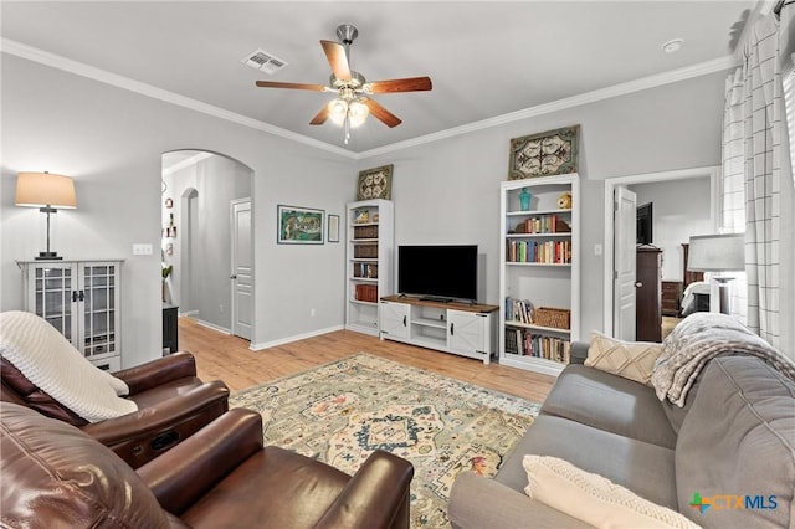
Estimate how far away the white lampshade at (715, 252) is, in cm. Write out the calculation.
Edges: (687, 252), (744, 252)
Physical size: about 36.6 cm
Apparent size = 744 - 687 = 57 px
Focal length: about 340 px
Depth = focal length * physical size / apparent size = 340 * 36.6 / 57 = 218.3 cm
